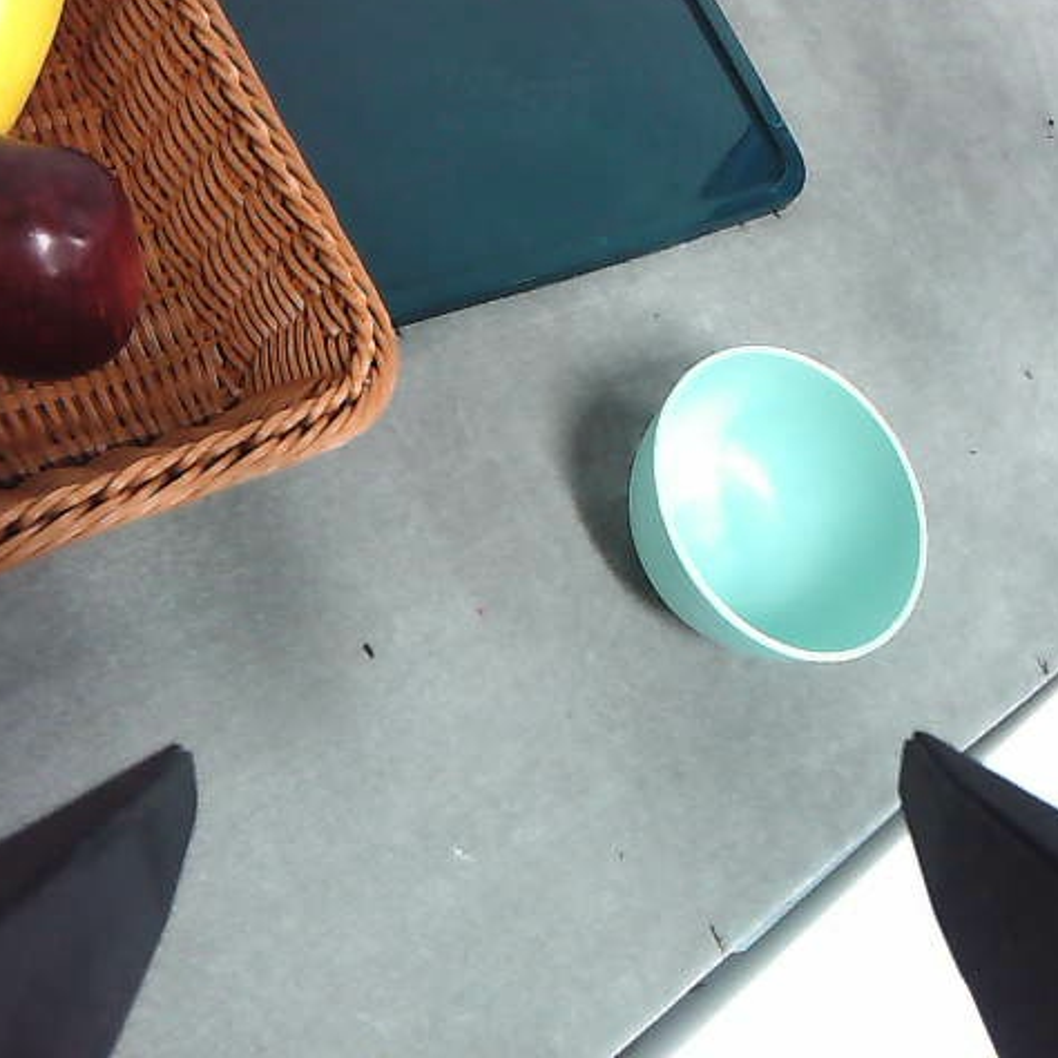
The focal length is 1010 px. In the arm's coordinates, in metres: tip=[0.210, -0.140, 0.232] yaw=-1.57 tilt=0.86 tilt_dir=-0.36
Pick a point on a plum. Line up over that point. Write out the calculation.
Plum: pixel (23, 257)
Spot straight below the gripper: (284, 903)
Offset right in the picture ≈ -0.095 m
Offset up in the picture ≈ 0.147 m
Picture right, in the arm's axes = (cos(yaw), sin(yaw)) = (cos(-1.57), sin(-1.57)) = (0.001, -1.000)
Picture up, in the arm's axes = (-sin(yaw), cos(yaw)) = (1.000, 0.001)
Move = offset right × picture right + offset up × picture up = -0.095 × (0.001, -1.000) + 0.147 × (1.000, 0.001) = (0.147, 0.095) m
Goal = tip + move = (0.210, -0.140) + (0.147, 0.095) = (0.357, -0.045) m
Length of the move = √(0.147² + 0.095²) = 0.175 m
Lined up to begin with (within 0.02 m)? 0.175 ≥ 0.02, so no
